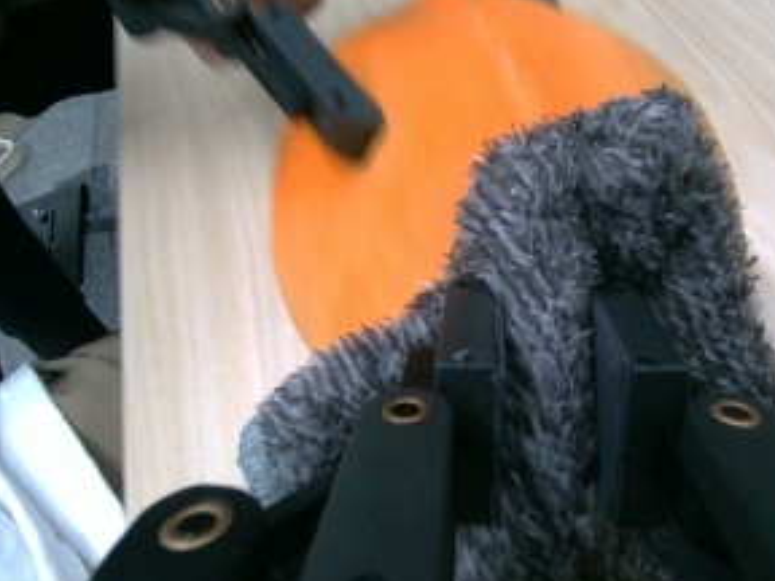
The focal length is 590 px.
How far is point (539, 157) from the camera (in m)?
0.085
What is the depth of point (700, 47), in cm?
25.8
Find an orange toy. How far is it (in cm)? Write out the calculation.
Pixel: (480, 63)
Edges: (274, 253), (574, 17)
Span in the image = sqrt((574 - 274)**2 + (253 - 17)**2) = 382 px
Actual span ~ 8.4 cm
Depth = focal length * actual span / span in the image = 590 * 8.4 / 382 = 13.0 cm
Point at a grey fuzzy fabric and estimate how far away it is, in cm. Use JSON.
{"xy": [598, 203], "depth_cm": 8.2}
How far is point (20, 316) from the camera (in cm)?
43.0
